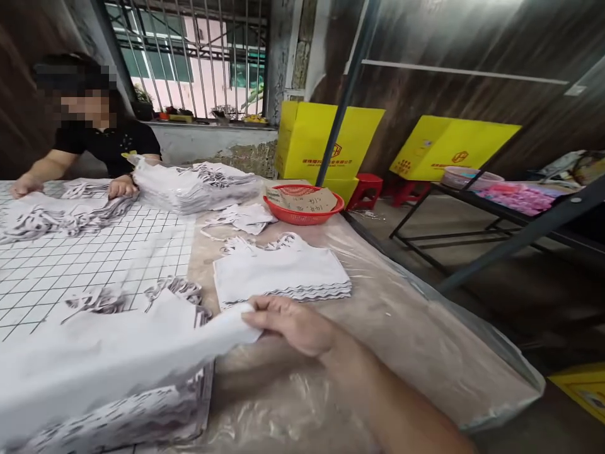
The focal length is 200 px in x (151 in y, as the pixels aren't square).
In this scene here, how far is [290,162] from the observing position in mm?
1589

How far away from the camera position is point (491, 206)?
132.1cm

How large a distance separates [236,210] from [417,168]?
2.157m

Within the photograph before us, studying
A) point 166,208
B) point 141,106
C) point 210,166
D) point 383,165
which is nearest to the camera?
point 166,208

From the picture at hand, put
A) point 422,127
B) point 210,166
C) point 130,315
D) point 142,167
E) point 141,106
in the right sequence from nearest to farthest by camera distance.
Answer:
point 130,315 → point 142,167 → point 210,166 → point 141,106 → point 422,127

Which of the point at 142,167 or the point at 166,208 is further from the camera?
the point at 166,208

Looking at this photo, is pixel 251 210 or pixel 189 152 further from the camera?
pixel 189 152

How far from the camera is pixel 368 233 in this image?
772mm

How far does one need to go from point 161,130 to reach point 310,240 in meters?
1.957

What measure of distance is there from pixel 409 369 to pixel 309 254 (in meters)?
0.328

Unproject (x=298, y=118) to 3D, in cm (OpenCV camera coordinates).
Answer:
(-3.1, -96.9, 136.7)

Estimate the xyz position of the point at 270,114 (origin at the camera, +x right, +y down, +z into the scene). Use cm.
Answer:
(-30.7, -141.7, 189.0)

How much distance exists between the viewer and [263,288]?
43.0 centimetres

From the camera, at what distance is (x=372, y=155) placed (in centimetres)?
238.7

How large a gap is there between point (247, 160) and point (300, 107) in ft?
2.587

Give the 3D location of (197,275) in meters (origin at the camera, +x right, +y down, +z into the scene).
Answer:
(-0.270, 0.165, 0.482)

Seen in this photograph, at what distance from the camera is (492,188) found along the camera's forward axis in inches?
57.16

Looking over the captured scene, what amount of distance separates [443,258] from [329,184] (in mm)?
1127

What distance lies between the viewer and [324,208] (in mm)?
833

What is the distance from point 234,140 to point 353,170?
44.90 inches

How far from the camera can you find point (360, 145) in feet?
5.546

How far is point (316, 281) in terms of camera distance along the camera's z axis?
471 mm

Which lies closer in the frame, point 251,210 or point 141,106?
point 251,210
